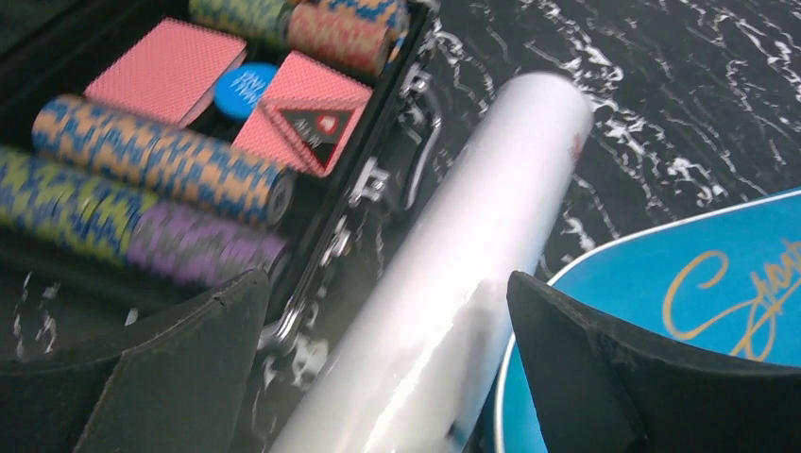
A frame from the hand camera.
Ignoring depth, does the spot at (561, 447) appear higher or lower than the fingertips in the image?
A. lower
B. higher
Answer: A.
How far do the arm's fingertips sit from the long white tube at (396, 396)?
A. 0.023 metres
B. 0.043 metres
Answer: B.
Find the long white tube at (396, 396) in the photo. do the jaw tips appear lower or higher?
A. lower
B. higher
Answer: B.
